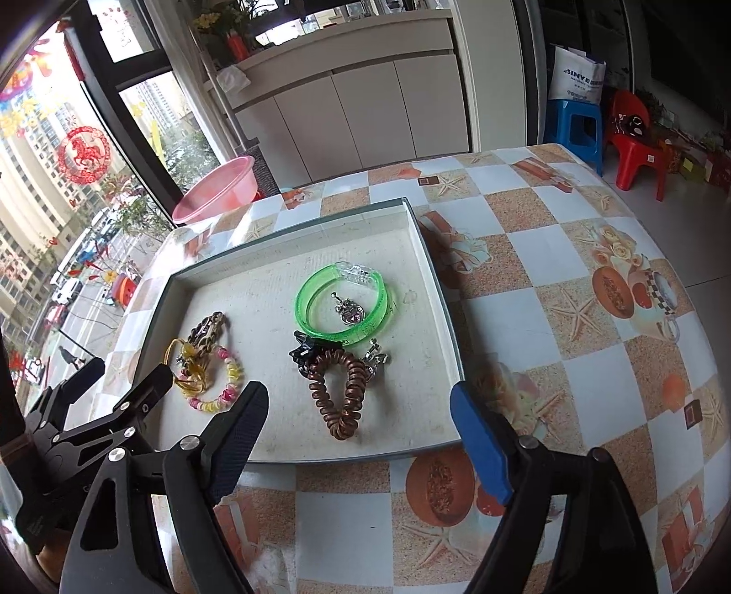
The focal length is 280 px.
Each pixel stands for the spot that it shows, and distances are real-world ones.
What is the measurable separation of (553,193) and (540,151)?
13.2 cm

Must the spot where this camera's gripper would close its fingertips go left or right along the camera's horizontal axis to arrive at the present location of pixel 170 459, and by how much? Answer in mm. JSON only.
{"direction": "left", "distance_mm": 56}

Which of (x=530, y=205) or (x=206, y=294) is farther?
(x=206, y=294)

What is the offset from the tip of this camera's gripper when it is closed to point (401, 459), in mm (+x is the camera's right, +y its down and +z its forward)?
(25, 54, 24)

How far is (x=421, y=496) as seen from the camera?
0.136 metres

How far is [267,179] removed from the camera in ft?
3.896

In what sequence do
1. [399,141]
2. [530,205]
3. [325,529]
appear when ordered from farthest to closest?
[399,141]
[530,205]
[325,529]

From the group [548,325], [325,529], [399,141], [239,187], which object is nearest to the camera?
[325,529]

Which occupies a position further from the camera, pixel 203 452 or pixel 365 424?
pixel 365 424

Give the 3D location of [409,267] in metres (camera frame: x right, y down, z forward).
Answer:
(0.044, -0.038, 0.235)

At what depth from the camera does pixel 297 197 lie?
0.371 metres

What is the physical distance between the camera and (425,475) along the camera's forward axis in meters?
0.144

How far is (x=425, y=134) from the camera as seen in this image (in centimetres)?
116.7

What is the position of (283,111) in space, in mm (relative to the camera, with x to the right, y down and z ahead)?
(-355, -956, 1055)

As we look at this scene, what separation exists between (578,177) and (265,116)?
52.69 inches

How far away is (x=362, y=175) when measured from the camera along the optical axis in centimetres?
35.8

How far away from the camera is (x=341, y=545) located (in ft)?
0.421

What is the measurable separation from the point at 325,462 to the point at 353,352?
8.5 centimetres

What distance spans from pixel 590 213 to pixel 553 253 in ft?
0.300

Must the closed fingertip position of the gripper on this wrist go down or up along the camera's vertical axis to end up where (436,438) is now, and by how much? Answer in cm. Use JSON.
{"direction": "down", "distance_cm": 4.0}

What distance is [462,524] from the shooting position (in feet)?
0.390

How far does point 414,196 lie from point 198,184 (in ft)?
3.609

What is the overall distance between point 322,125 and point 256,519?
1.446 meters

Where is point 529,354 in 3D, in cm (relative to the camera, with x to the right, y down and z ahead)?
(11.7, 2.9, 16.5)

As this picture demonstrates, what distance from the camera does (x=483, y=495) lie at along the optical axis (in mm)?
126

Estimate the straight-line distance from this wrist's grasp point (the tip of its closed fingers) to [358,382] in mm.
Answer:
39

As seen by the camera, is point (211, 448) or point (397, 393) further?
point (397, 393)
